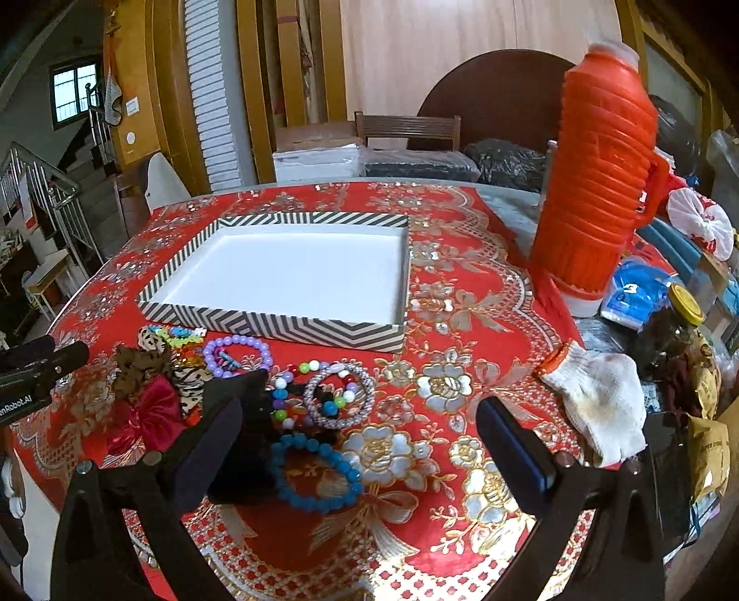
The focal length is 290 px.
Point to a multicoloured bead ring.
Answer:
[340, 393]

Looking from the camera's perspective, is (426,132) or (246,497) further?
(426,132)

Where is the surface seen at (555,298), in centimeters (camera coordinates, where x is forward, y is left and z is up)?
(27.3, -23.4, 2.0)

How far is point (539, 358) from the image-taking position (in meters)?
0.24

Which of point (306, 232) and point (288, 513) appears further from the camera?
point (306, 232)

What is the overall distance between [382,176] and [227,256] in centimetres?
50.4

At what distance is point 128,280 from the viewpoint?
0.39 metres

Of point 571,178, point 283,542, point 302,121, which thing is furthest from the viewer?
point 302,121

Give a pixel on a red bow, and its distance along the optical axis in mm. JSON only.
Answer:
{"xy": [148, 419], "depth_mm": 185}

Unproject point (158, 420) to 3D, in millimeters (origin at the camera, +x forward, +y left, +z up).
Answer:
(184, 168, -88)

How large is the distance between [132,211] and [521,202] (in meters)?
1.64

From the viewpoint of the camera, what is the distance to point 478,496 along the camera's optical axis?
15.6 cm

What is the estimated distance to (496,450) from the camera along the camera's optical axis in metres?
0.09

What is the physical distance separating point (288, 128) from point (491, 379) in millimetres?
1168

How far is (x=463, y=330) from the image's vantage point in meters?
0.27

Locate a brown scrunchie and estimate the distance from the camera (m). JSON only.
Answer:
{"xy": [134, 365], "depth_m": 0.195}

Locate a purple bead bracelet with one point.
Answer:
(238, 354)

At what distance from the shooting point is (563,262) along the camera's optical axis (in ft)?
0.85

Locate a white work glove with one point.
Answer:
(596, 402)

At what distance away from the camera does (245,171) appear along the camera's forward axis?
1171 mm

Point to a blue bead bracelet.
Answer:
[317,476]

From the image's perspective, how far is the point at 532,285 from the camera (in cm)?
30.5

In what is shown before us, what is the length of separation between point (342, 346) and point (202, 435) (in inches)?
7.31
